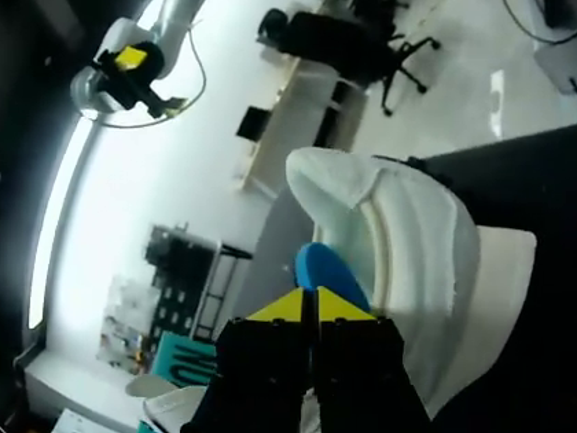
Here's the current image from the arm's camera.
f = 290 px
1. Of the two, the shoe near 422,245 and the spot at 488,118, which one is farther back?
Probably the spot at 488,118.
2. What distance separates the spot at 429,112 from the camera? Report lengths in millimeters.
Around 1483 millimeters.
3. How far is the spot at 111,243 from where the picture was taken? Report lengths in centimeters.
Close to 271.3 centimeters.
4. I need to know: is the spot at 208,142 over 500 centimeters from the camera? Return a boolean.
false
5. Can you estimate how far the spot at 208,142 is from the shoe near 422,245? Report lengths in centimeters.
~304.2 centimeters
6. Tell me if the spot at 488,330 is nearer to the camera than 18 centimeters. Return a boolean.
true
